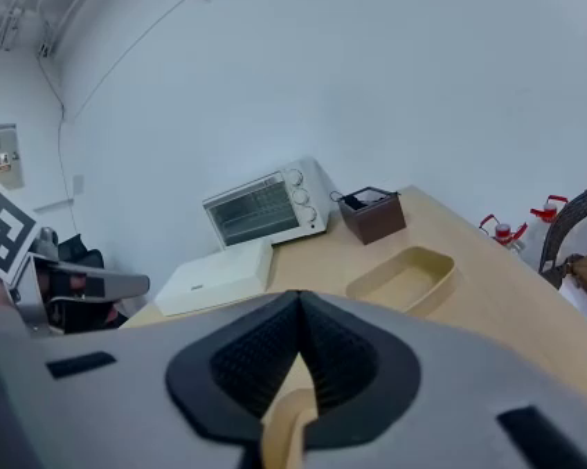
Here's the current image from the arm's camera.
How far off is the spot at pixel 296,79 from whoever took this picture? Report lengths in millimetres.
717 mm.
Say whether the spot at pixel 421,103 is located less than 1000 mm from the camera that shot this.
Yes.
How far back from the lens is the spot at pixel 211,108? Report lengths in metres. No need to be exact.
0.85 m.
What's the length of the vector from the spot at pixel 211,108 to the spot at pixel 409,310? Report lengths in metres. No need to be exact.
1.07 m.
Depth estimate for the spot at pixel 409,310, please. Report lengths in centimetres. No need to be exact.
25 cm.
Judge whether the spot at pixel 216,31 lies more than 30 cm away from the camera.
Yes.
